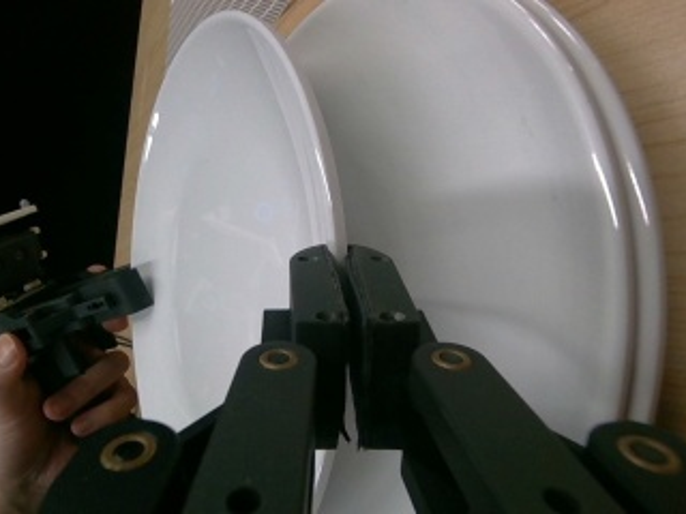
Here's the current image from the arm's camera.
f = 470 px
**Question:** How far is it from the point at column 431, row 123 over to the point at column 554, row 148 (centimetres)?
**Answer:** 4.1 cm or so.

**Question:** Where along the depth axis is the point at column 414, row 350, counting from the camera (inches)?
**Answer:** It's about 2.9 in away.

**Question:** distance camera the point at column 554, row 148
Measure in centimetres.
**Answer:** It's about 10.8 cm away.

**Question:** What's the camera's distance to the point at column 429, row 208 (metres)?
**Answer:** It's 0.125 m away.

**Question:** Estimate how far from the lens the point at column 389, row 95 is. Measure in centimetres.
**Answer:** It's about 15.5 cm away.

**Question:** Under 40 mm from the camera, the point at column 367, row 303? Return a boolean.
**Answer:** False

